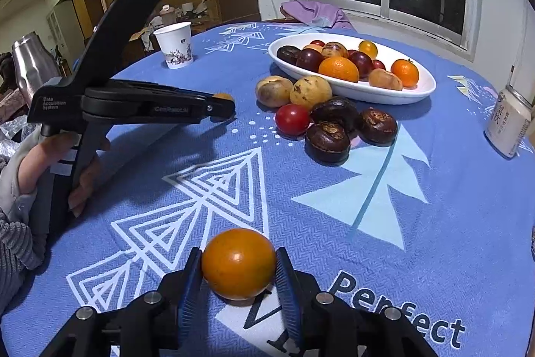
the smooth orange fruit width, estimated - 1.4 inches
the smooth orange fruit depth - 4.0 inches
